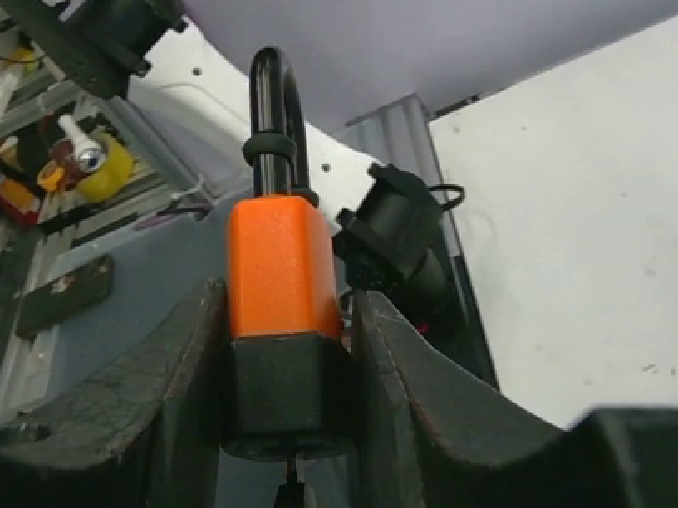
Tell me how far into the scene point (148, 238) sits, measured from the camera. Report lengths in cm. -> 91 cm
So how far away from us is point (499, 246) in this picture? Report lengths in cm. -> 66 cm
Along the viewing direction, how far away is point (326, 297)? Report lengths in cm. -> 13 cm
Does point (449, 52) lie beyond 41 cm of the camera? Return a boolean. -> true
